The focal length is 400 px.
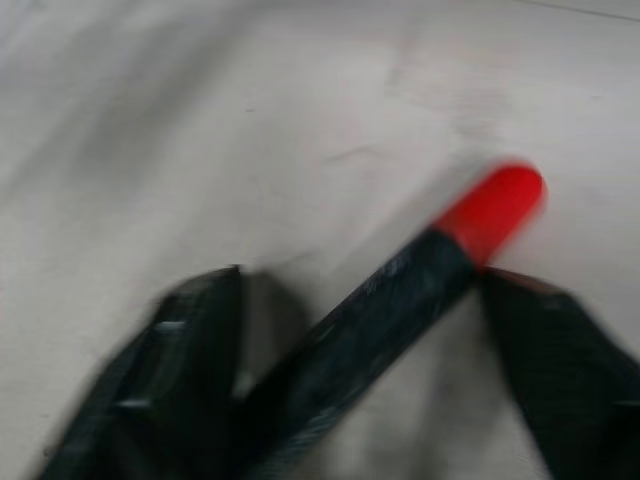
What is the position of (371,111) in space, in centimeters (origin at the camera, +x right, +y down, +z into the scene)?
(1.8, -4.1, 12.5)

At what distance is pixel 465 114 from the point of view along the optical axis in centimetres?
12.0

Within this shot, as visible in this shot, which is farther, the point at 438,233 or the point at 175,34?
the point at 175,34

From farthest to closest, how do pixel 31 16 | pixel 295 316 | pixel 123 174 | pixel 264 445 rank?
pixel 31 16, pixel 123 174, pixel 295 316, pixel 264 445

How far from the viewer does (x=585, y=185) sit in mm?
105

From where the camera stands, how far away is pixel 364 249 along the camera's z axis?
104 mm

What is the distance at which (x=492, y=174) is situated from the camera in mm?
102

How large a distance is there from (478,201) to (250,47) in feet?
0.334

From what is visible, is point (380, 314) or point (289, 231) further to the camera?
point (289, 231)

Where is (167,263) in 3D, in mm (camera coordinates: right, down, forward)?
(-42, 6, 111)

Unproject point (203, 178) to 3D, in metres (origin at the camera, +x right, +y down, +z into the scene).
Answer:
(-0.035, -0.019, 0.122)

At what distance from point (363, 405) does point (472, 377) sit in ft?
0.085

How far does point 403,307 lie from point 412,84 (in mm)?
80

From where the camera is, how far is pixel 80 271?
0.113 m

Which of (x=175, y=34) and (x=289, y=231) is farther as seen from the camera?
(x=175, y=34)

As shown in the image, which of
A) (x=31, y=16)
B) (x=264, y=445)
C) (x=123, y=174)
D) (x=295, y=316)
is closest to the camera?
(x=264, y=445)

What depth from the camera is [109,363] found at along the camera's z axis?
0.063 meters

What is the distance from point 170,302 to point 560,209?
0.099m

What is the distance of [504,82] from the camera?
4.90 inches

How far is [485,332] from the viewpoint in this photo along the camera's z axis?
95 millimetres

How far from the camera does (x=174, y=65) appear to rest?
5.75 inches

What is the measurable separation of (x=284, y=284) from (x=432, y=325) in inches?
1.50

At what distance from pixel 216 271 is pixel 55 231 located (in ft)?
0.201
